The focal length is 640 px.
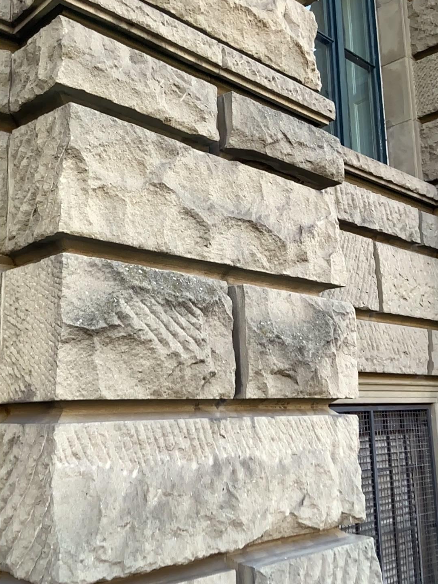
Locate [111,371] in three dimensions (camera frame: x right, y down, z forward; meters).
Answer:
(-0.33, 0.24, 1.96)

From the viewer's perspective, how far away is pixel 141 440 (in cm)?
208

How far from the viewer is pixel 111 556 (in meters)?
1.86

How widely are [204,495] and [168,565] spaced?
0.79 ft

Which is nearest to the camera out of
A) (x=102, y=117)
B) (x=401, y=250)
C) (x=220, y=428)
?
(x=102, y=117)

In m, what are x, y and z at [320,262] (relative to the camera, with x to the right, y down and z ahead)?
(0.45, -0.13, 2.84)

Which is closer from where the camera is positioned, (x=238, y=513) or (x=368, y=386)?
(x=238, y=513)

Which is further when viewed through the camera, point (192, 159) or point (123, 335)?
point (192, 159)

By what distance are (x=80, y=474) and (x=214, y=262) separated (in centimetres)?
93

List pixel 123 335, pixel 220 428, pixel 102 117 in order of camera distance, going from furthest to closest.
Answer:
pixel 220 428 > pixel 102 117 > pixel 123 335

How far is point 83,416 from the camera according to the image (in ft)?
6.68

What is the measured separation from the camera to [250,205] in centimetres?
261

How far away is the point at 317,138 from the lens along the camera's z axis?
119 inches

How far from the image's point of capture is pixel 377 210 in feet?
13.0

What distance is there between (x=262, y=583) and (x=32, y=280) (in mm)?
1299

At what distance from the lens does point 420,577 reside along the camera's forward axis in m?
4.11

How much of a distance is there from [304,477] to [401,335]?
1731 millimetres

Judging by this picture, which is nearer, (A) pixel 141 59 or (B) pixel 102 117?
(B) pixel 102 117

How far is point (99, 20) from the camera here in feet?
7.42

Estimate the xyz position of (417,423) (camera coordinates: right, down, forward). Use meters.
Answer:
(1.28, 0.85, 4.24)

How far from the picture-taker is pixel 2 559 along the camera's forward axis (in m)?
1.94

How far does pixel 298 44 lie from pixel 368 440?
2.00 m

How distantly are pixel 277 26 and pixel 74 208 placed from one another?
161 cm
